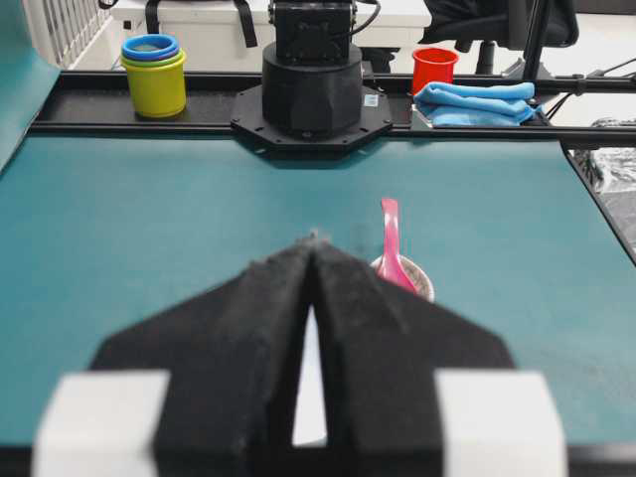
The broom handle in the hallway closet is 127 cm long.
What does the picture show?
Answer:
A robot gripper's view of a teal tabletop with a pink utensil in a small round dish, and colorful cups, a folded cloth and a black robot base along the far edge.
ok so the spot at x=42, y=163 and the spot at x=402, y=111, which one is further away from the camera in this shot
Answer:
the spot at x=402, y=111
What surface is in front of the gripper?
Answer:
It is a flat teal tabletop.
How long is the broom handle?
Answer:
127 cm
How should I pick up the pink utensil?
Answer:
Grip it gently by its raised handle.
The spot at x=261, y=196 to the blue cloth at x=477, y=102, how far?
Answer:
41.1 centimetres
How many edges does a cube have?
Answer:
12 edges
